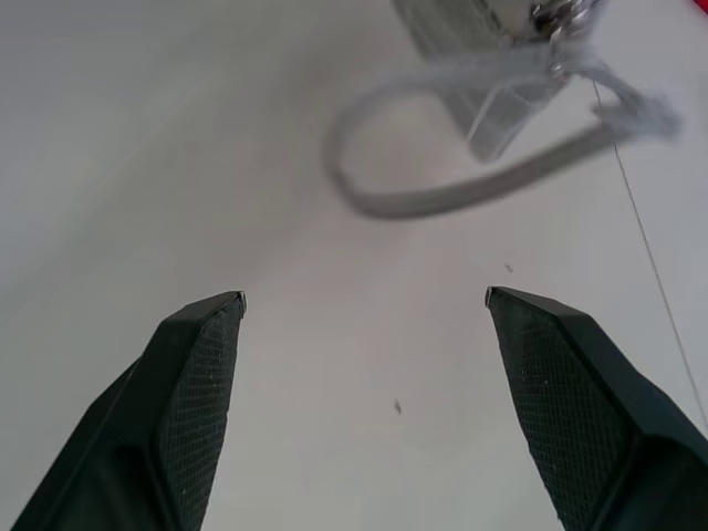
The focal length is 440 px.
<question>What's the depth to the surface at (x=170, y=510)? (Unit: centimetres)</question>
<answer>Estimated at 6.2 centimetres.</answer>
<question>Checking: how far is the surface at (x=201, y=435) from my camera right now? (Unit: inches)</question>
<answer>It's 2.9 inches away.</answer>
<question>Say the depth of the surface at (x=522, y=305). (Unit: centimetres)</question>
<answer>I'd say 8.7 centimetres.</answer>
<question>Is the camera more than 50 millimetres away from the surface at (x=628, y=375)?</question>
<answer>yep</answer>
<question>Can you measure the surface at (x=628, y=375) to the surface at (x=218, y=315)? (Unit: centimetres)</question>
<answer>It's about 7.0 centimetres.</answer>
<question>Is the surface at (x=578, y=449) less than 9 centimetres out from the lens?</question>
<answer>yep</answer>
